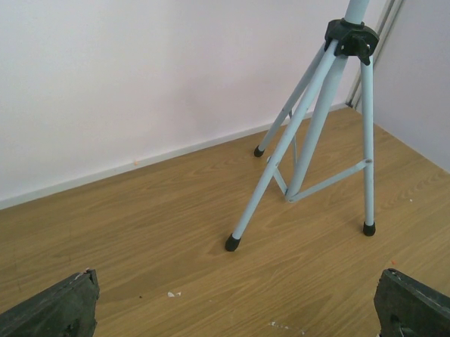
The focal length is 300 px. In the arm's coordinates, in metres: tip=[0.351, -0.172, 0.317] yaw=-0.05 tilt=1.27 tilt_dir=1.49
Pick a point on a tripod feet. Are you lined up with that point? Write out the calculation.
Tripod feet: at (232, 243)
Spot straight below the gripper: below the picture
Offset right in the picture ≈ 0.027 m
Offset up in the picture ≈ 0.216 m
Picture right, in the arm's axes = (cos(yaw), sin(yaw)) = (cos(-0.05), sin(-0.05)) = (0.999, -0.050)
Picture up, in the arm's axes = (-sin(yaw), cos(yaw)) = (0.050, 0.999)
Move = offset right * picture right + offset up * picture up = 0.027 * (0.999, -0.050) + 0.216 * (0.050, 0.999) = (0.038, 0.214) m
New position = tip + move = (0.351, -0.172) + (0.038, 0.214) = (0.389, 0.042) m
Distance to move = sqrt(0.038^2 + 0.214^2) = 0.217 m
Lined up (within 0.02 m)? 0.217 >= 0.02, so no
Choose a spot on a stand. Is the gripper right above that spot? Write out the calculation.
Stand: at (349, 38)
Spot straight below the gripper: below the picture
Offset right in the picture ≈ 0.121 m
Offset up in the picture ≈ 0.279 m
Picture right, in the arm's axes = (cos(yaw), sin(yaw)) = (cos(-0.05), sin(-0.05)) = (0.999, -0.050)
Picture up, in the arm's axes = (-sin(yaw), cos(yaw)) = (0.050, 0.999)
Move = offset right * picture right + offset up * picture up = 0.121 * (0.999, -0.050) + 0.279 * (0.050, 0.999) = (0.135, 0.273) m
New position = tip + move = (0.351, -0.172) + (0.135, 0.273) = (0.486, 0.101) m
Distance to move = sqrt(0.135^2 + 0.273^2) = 0.305 m
Lined up (within 0.02 m)? 0.305 >= 0.02, so no
